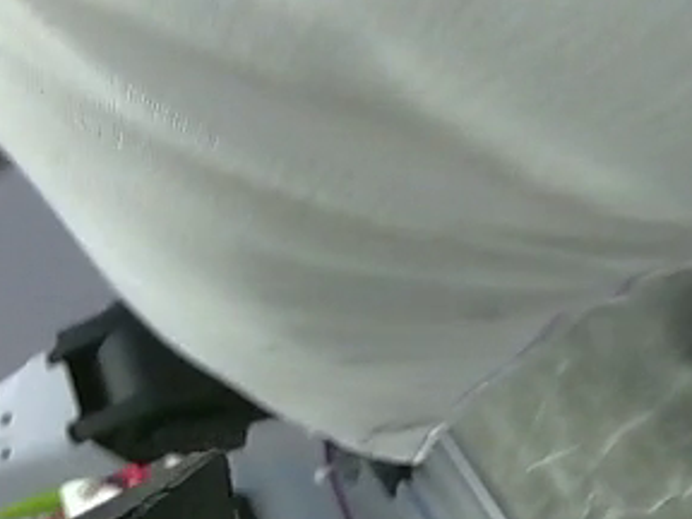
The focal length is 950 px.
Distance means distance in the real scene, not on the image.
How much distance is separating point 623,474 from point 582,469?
0.092 ft

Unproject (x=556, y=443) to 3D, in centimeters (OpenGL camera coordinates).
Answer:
(8.4, -7.3, -36.7)

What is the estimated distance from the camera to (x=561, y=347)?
1.156 feet

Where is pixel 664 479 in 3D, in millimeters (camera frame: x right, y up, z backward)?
(107, -74, -301)

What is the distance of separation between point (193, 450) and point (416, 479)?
12.2cm

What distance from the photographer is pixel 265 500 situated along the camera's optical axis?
3.005 feet

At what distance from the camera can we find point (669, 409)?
0.294 meters

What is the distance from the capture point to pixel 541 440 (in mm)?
379

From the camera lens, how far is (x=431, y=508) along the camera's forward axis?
0.510 metres

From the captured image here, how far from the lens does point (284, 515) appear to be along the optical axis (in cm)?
84.9

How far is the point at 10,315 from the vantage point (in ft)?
2.724

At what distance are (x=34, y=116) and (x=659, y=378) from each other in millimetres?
217

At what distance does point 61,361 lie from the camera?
20.18 inches
